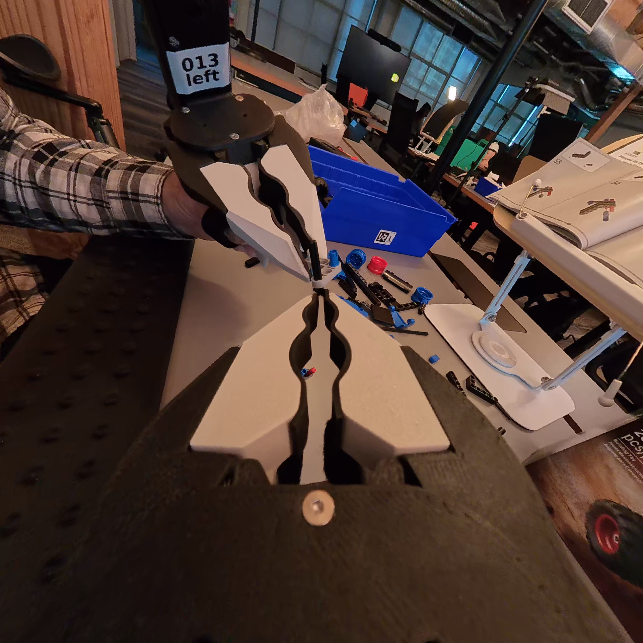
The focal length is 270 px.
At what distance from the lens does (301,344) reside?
98mm

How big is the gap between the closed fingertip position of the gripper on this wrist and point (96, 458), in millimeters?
165

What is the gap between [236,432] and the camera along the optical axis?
0.219 ft

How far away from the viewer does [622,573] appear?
8.36 inches

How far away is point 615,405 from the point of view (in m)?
0.45

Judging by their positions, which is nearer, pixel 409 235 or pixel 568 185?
pixel 568 185

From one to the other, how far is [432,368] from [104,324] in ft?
0.83

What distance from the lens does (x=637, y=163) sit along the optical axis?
34.8cm

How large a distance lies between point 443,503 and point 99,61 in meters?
0.81

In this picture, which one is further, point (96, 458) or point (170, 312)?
point (170, 312)

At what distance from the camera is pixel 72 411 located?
0.565ft

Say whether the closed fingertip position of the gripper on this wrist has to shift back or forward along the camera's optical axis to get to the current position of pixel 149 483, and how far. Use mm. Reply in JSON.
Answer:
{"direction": "back", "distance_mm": 96}

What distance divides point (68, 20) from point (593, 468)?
88.2 cm

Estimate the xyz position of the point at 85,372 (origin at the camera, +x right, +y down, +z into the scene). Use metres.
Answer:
(-0.167, 0.036, 0.191)

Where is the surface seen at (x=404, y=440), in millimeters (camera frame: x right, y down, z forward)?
(20, 29, 65)

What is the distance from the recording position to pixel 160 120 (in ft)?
9.09

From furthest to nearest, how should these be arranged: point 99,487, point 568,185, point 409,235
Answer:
point 409,235 > point 568,185 > point 99,487

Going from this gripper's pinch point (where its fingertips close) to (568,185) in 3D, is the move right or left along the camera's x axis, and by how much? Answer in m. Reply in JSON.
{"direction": "right", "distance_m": 0.334}

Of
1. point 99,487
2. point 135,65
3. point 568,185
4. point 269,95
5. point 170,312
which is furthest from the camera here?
point 135,65

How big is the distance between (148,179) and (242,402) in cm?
29.1

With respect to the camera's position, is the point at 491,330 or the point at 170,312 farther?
the point at 491,330

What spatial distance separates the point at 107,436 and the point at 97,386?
0.04 metres

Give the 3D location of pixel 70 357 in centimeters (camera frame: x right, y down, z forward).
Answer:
(-18.1, 2.6, 19.4)

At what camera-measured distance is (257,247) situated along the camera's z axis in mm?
170

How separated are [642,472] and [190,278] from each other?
1.459 feet

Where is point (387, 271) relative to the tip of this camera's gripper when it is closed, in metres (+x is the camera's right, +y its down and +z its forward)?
(0.118, -0.075, 0.332)

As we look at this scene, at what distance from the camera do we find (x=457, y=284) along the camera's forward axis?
58.8cm
